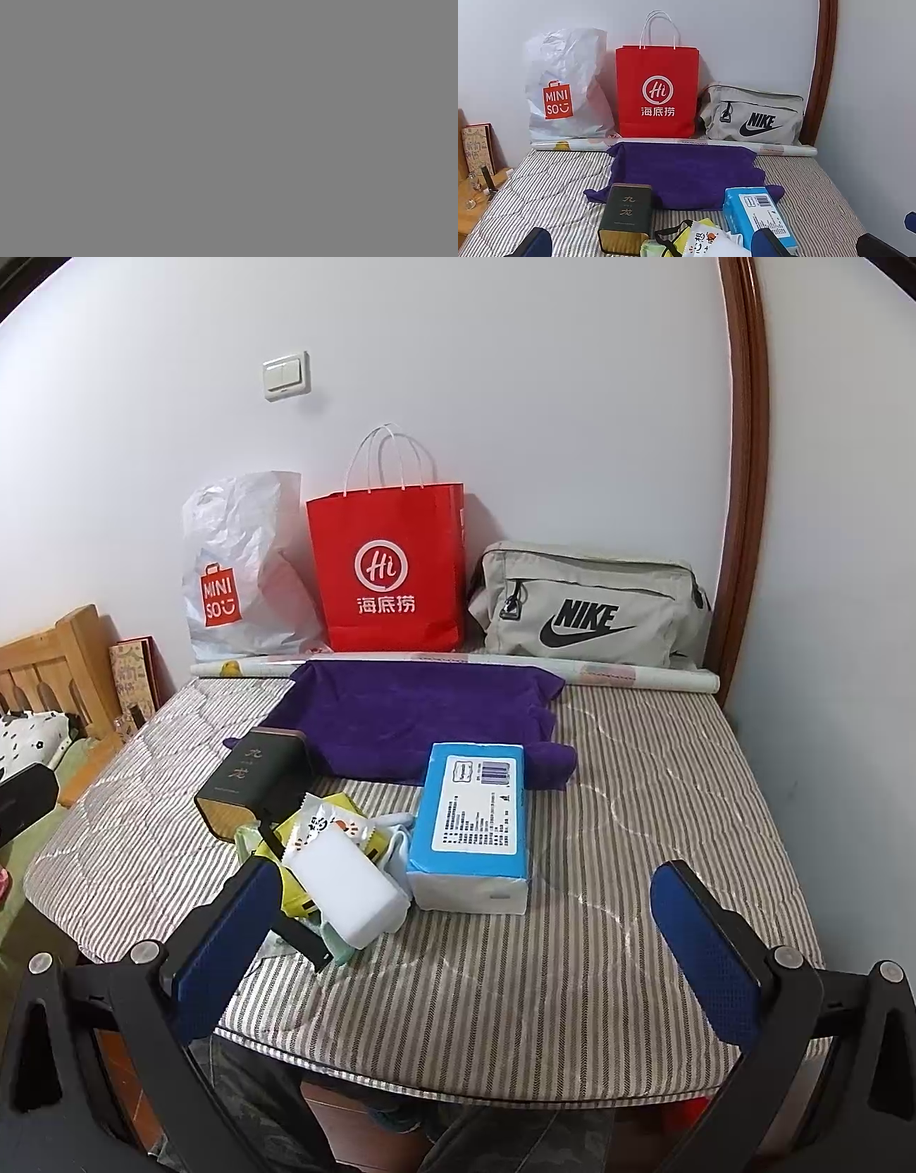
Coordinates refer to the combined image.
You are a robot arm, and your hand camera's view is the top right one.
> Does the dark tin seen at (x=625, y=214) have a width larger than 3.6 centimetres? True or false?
True.
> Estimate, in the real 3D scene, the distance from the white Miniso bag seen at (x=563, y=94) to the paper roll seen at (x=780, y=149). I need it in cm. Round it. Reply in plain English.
64 centimetres
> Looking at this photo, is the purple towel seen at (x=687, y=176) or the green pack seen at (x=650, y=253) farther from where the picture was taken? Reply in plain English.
The purple towel is the more distant one.
